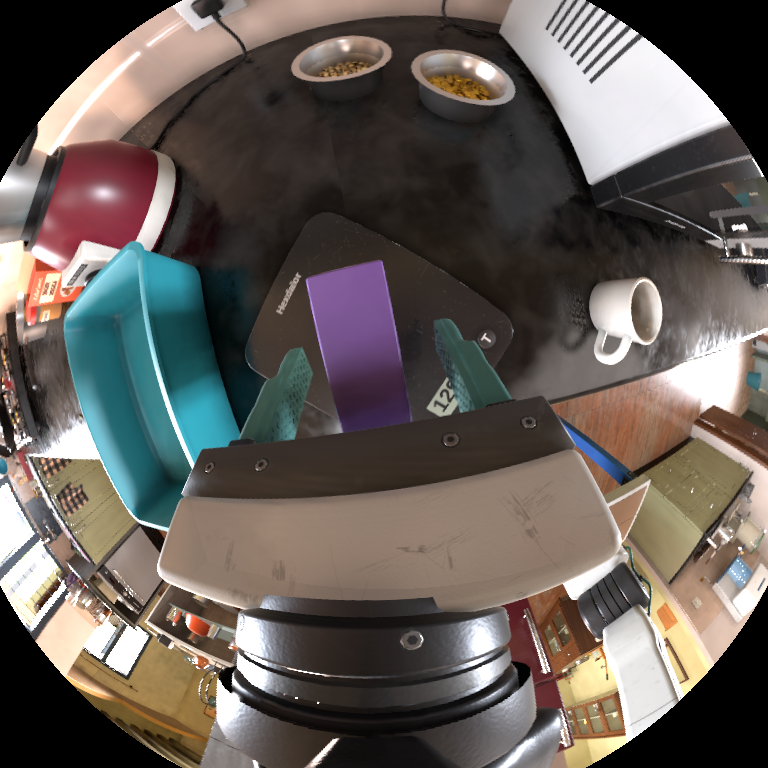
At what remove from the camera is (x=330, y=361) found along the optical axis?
10.6 centimetres

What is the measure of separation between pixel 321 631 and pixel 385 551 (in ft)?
0.064

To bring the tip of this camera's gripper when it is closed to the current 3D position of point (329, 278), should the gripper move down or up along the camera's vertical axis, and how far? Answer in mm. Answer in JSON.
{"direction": "up", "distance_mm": 21}

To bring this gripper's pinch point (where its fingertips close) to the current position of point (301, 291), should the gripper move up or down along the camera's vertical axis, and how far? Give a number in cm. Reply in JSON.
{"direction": "up", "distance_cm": 6.2}

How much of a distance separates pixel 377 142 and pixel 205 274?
235mm

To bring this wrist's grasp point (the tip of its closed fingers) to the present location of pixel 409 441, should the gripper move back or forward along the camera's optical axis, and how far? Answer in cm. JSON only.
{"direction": "back", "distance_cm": 8.9}

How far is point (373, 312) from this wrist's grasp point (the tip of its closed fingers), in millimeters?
51

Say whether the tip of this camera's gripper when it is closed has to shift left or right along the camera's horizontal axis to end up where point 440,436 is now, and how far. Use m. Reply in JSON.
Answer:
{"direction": "right", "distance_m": 0.022}

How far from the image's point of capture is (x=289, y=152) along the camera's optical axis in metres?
0.190

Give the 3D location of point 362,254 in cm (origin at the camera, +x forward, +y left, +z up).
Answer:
(20.7, 1.9, 11.2)

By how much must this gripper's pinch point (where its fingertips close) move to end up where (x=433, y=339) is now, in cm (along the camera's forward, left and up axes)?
(7.5, -5.2, 1.8)

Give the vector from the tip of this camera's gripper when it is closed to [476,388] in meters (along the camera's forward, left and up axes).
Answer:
(-0.060, -0.042, -0.023)

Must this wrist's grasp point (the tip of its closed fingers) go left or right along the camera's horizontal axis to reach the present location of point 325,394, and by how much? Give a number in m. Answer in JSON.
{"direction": "left", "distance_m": 0.047}

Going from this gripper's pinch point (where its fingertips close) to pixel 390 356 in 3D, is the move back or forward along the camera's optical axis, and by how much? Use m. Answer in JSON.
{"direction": "back", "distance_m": 0.046}

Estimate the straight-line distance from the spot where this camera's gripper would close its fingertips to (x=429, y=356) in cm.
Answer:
9.3

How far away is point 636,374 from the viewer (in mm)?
241

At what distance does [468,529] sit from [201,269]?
1.085 feet

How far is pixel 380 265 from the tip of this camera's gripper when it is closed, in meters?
0.062

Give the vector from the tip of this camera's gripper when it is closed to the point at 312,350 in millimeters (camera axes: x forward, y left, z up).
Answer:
(81, 57, 9)

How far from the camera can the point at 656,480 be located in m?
1.079
